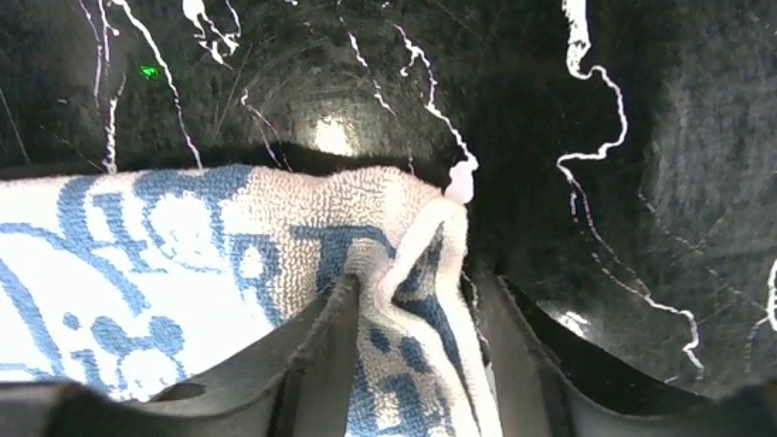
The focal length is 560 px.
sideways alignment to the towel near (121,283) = Left 88 millimetres.
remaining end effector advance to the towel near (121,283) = 8 millimetres.
